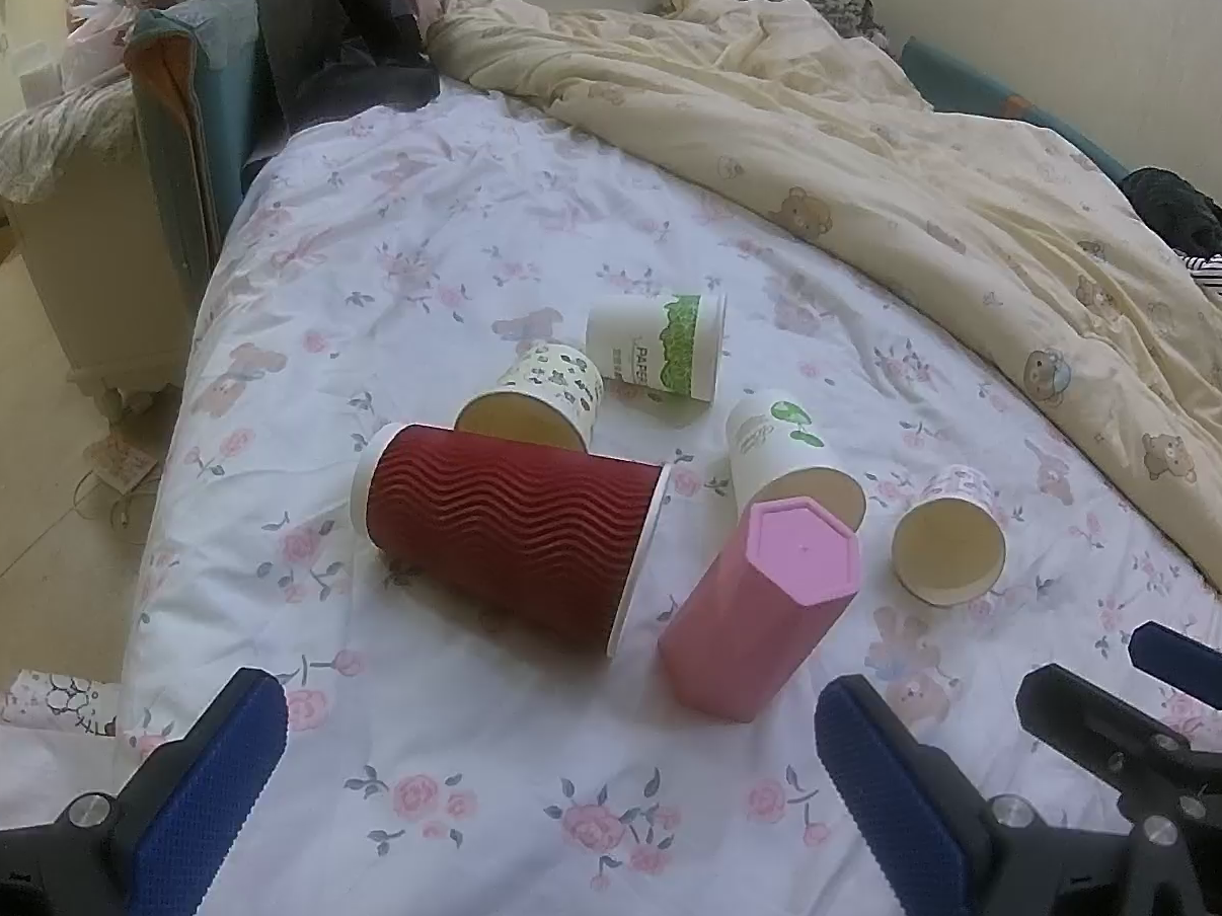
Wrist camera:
To fit around the red ribbed cup near (536, 531), the fingers should spread 0.07 m.
